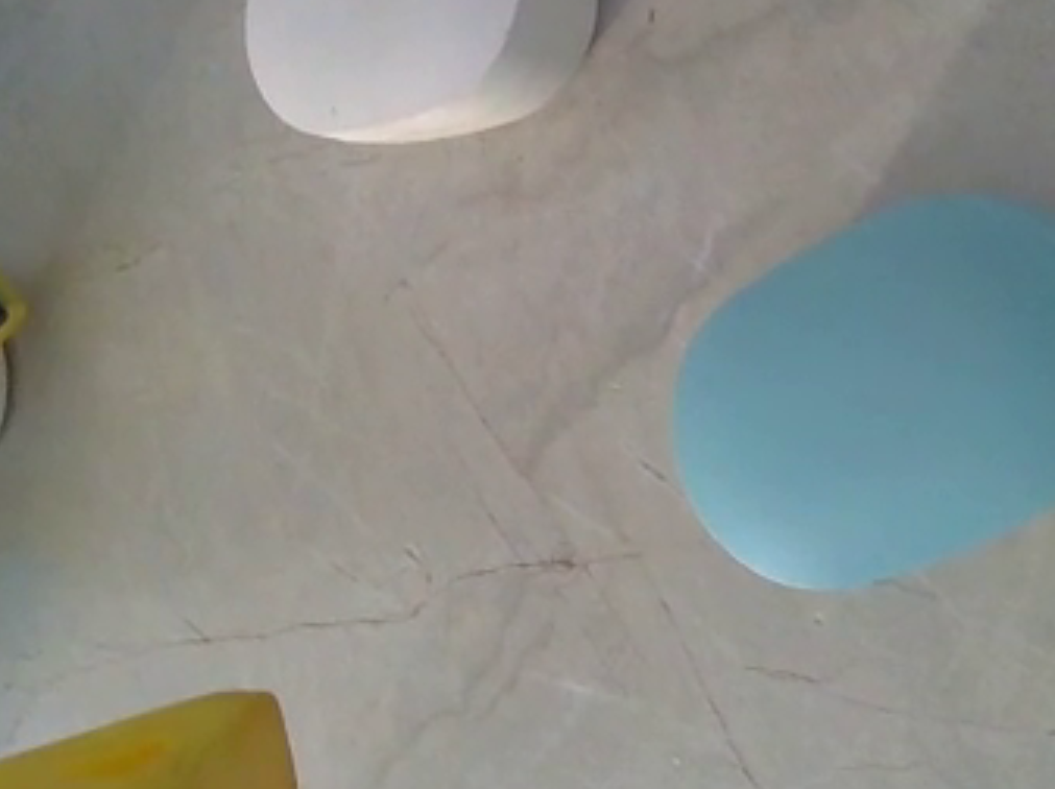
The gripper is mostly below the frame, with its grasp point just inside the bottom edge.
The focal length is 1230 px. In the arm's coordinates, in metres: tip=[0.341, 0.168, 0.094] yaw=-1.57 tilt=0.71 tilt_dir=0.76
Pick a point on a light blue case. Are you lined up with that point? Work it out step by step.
Light blue case: at (912, 386)
Going straight down, the gripper lands at: (1004, 573)
Error right in the image ≈ -0.003 m
Error up in the image ≈ 0.026 m
Image right, in the arm's axes = (cos(yaw), sin(yaw)) = (cos(-1.57), sin(-1.57)) = (0.001, -1.000)
Image up, in the arm's axes = (-sin(yaw), cos(yaw)) = (1.000, 0.001)
Move = error right * image right + error up * image up = -0.003 * (0.001, -1.000) + 0.026 * (1.000, 0.001) = (0.026, 0.003) m
New position = tip + move = (0.341, 0.168) + (0.026, 0.003) = (0.367, 0.171) m
Length of the move = sqrt(0.026^2 + 0.003^2) = 0.026 m
Lined up (within 0.02 m)? 0.026 >= 0.02, so no
